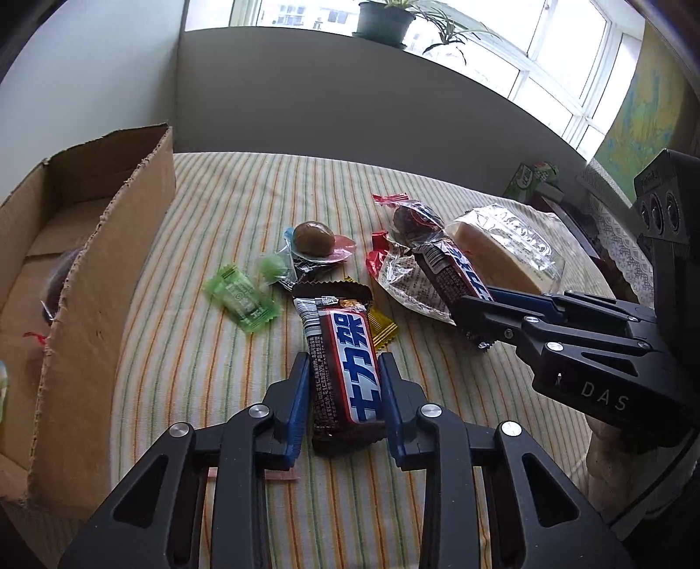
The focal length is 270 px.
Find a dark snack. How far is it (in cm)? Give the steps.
Position in the image: (314, 240)
Edges: (293, 235), (334, 241)
Size in the image = √((334 - 293)² + (241 - 235)²) = 41 px
Real size ≈ 2.7 cm
Depth = focal length × real size / size in the image = 270 × 2.7 / 41 = 17.8 cm
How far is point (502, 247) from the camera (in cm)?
19.7
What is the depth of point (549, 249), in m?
0.20
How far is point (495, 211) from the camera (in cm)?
22.9
